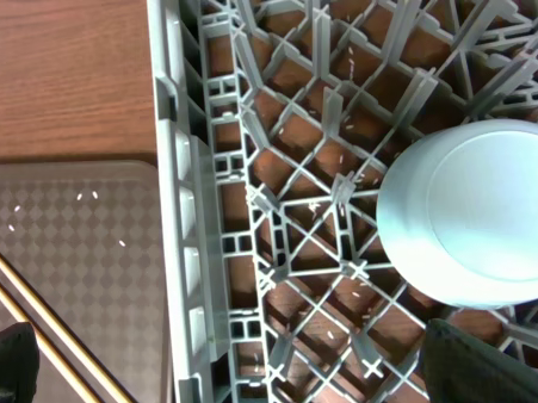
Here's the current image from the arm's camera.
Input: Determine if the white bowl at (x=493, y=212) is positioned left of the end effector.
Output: nope
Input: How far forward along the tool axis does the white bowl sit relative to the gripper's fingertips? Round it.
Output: 11 cm
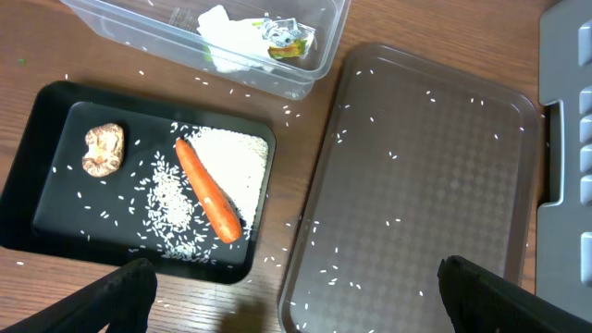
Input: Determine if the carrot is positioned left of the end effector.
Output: yep
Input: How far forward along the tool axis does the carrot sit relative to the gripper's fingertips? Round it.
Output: 22 cm
